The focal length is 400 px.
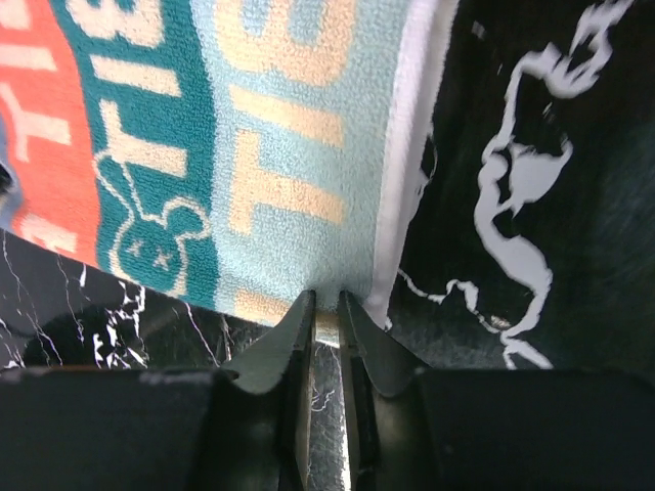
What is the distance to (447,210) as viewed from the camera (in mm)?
131

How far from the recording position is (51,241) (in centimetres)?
19.1

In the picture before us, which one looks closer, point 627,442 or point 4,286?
point 627,442

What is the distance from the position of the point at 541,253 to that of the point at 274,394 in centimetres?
10.2

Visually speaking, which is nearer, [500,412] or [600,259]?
[500,412]

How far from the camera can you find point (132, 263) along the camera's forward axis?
176mm

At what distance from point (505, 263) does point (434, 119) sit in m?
0.05

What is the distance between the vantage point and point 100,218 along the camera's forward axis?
0.581 ft

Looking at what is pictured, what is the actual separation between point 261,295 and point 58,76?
0.12m

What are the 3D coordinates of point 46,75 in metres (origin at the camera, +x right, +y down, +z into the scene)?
(-0.115, -0.071, 0.160)

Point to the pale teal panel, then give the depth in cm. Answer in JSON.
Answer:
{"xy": [307, 153], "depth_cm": 13.2}

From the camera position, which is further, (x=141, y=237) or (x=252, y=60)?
(x=141, y=237)

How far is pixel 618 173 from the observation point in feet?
0.36

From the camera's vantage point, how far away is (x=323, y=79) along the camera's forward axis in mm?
119

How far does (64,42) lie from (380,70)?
0.407 feet

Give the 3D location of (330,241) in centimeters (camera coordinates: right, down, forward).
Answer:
(-0.1, -0.3, 14.0)

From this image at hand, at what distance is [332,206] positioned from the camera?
13.5 cm

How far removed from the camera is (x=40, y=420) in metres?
0.03
